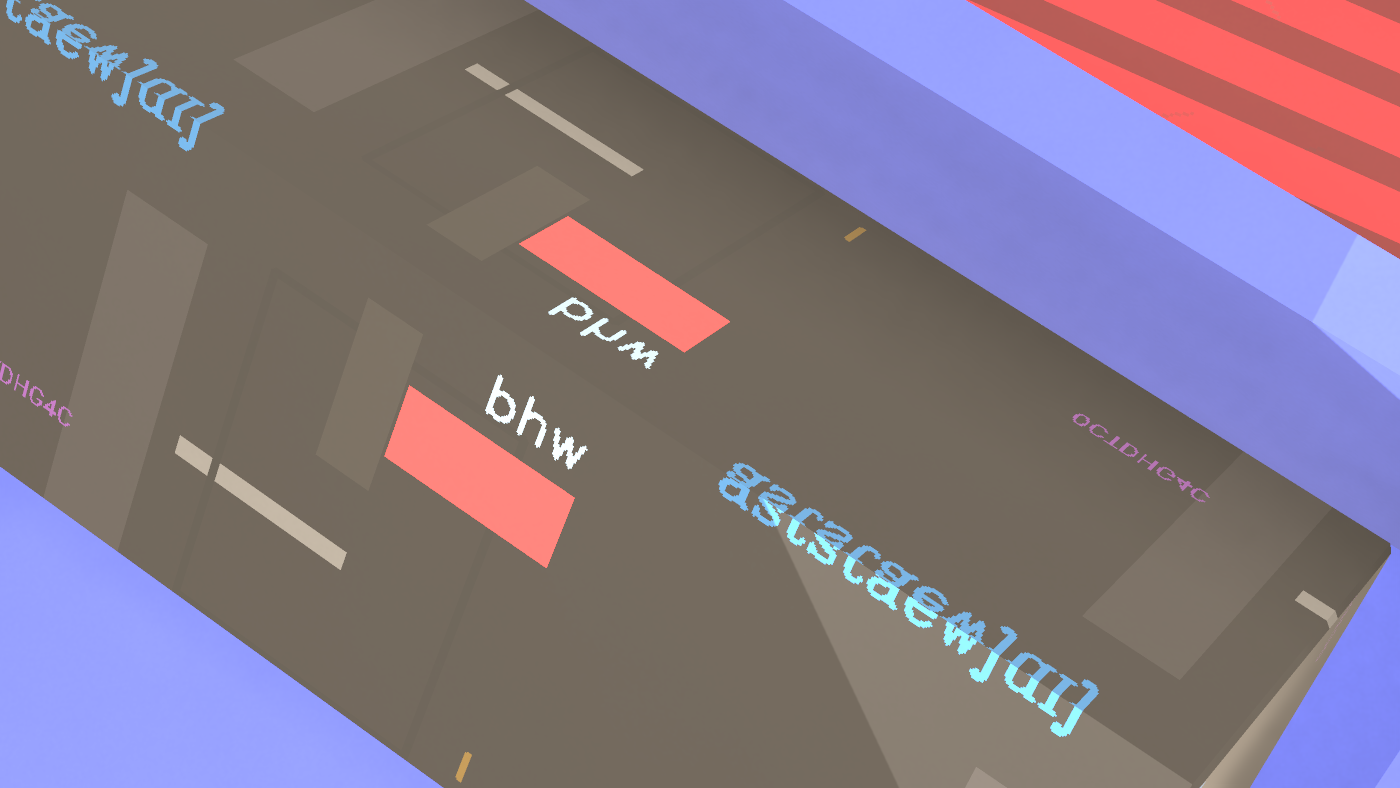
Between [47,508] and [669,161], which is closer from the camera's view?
[669,161]

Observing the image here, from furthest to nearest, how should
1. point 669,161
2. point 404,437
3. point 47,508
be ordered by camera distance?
point 47,508 → point 669,161 → point 404,437

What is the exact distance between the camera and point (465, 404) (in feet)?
1.270

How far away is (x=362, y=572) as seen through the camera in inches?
16.02

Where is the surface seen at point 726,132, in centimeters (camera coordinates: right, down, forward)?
(0.4, -3.8, 43.8)

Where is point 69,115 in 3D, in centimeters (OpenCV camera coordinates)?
(-8.4, -3.7, 40.4)

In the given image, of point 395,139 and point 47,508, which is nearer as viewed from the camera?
point 395,139

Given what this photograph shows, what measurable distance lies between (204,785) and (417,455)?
101mm

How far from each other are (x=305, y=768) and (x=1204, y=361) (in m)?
0.151

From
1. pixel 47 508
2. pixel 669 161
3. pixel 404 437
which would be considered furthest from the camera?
pixel 47 508

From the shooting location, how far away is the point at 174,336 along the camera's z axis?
40.9 centimetres

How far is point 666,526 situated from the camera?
0.378m

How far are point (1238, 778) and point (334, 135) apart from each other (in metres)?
0.147

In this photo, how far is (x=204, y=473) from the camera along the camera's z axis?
415 millimetres

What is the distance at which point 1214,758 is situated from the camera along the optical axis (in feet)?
1.172

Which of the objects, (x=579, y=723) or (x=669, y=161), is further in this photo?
(x=669, y=161)

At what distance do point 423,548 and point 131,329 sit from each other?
5.2 centimetres

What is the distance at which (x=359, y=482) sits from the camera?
40.1cm

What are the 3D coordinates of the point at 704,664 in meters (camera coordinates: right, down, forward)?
(0.001, 0.034, 0.382)

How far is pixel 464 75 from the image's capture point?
426mm

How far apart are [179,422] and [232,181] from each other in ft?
0.128

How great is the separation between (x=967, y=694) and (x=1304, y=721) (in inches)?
4.23

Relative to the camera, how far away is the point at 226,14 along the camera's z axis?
41.7 cm
